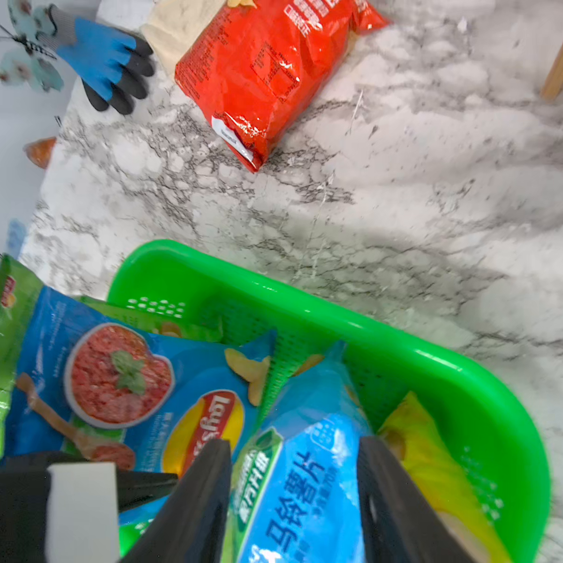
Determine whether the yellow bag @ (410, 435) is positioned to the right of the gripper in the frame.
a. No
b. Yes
b
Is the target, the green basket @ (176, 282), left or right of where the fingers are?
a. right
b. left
b
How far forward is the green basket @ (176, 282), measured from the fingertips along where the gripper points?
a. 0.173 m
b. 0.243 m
b
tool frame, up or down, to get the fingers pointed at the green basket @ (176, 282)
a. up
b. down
b
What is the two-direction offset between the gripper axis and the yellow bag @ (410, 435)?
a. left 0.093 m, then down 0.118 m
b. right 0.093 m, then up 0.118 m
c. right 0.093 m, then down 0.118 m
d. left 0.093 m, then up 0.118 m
c
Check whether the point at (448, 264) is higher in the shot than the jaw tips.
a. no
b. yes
b
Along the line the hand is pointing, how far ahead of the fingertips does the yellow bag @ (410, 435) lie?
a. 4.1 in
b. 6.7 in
a
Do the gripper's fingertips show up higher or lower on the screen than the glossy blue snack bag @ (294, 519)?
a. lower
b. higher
b
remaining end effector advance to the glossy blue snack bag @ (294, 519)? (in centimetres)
1.2 cm.
